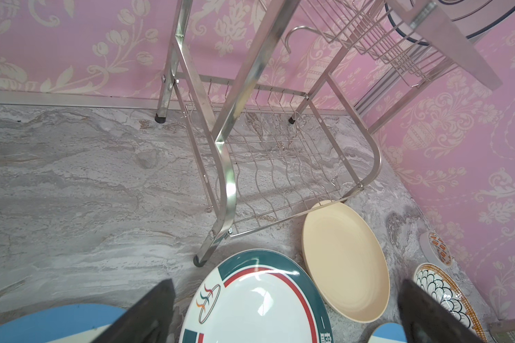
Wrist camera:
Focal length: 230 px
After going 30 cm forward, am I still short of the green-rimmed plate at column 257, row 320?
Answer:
No
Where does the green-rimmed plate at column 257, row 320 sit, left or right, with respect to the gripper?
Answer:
Left
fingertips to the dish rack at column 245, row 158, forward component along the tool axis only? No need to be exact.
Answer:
~34 cm
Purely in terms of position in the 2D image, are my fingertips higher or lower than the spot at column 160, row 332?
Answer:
Higher
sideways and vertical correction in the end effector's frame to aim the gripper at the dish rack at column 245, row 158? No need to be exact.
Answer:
7 cm left / 11 cm down
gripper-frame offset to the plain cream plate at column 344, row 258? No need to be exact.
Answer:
12 cm right / 27 cm down / 26 cm forward
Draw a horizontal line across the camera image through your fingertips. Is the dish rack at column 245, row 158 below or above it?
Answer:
Above
